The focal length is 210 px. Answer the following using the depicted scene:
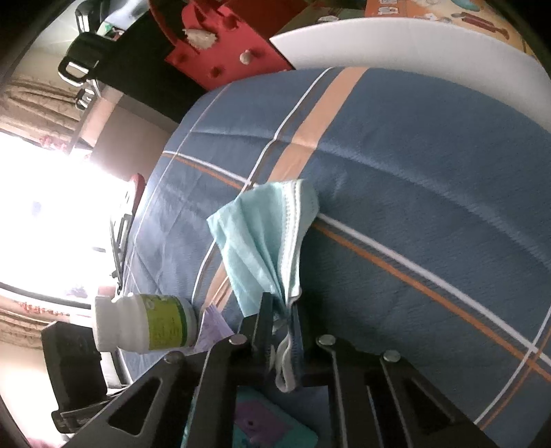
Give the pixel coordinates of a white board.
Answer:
(413, 44)

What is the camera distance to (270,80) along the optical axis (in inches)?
7.95

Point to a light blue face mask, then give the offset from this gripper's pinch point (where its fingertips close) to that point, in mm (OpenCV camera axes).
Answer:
[264, 241], offset (-10, -37, -3)

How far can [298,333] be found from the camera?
0.08m

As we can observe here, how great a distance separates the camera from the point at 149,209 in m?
0.30

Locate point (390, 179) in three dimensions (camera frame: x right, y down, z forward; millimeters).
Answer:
(63, -36, 105)

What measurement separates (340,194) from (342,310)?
67mm

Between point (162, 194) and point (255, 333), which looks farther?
point (162, 194)

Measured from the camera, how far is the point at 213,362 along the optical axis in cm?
6.2

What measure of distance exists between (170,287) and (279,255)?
0.16 meters

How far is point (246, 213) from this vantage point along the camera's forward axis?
13.4 centimetres

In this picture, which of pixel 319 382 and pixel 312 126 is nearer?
pixel 319 382

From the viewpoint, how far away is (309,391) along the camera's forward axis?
0.10m

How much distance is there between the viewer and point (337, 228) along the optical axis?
0.12 meters

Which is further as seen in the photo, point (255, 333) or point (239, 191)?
point (239, 191)

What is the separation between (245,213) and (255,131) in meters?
0.10

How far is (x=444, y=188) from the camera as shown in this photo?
8.5 cm

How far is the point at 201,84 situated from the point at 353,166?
47.8cm

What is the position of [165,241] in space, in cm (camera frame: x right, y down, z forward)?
(-14.1, -0.3, 23.8)
